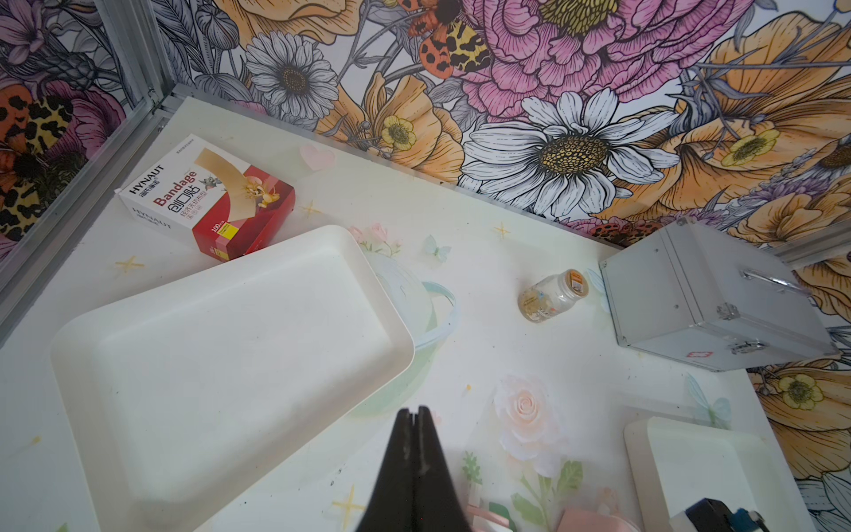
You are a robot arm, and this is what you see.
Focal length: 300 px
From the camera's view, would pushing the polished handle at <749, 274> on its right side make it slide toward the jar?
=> yes
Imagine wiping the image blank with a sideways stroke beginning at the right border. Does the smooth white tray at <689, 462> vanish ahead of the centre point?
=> yes
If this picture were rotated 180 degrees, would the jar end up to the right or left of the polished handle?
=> right
